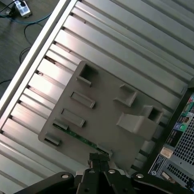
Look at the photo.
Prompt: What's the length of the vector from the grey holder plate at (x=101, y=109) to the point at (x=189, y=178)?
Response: Around 19.9 cm

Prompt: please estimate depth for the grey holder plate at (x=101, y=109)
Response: Around 36.4 cm

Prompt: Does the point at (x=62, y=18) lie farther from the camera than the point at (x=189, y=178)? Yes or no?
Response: Yes

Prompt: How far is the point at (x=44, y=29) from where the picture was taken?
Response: Around 36.8 cm

